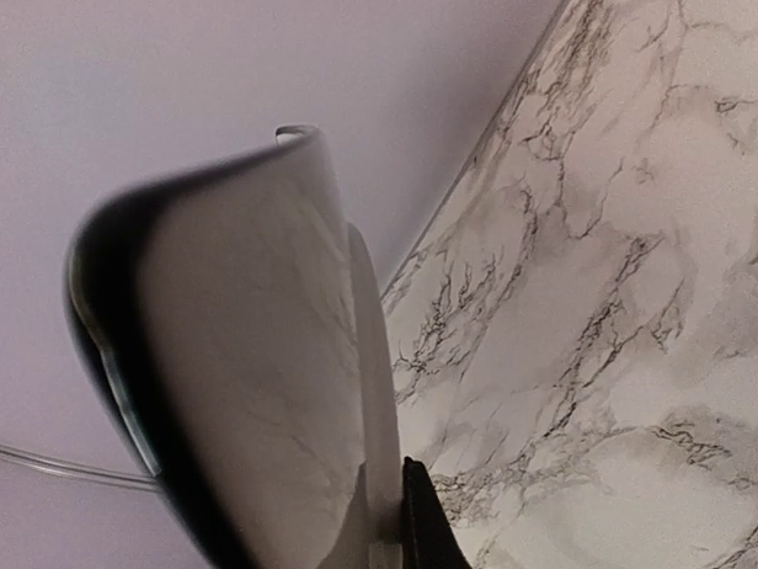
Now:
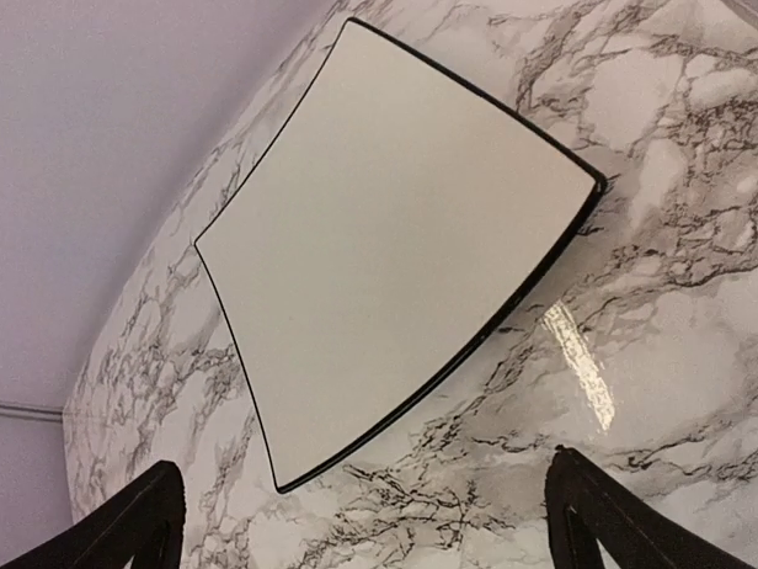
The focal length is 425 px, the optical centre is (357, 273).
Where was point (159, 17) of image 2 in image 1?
[332, 124]
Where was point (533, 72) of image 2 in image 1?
out of view
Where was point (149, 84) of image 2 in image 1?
[333, 194]
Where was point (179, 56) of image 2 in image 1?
[361, 161]
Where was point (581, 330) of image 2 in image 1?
out of view
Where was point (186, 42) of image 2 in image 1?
[366, 146]
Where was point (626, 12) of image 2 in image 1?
out of view
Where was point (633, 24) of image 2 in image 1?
out of view
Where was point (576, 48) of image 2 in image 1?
out of view
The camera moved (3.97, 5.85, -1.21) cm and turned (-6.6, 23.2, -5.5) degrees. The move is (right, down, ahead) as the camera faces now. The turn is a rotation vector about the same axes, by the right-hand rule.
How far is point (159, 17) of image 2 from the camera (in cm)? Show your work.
In image 1: (332, 124)
Lens distortion: too large to triangulate
Depth ~ 30.1 cm
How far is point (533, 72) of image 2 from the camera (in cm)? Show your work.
In image 1: out of view, so can't triangulate
Depth ~ 18.6 cm
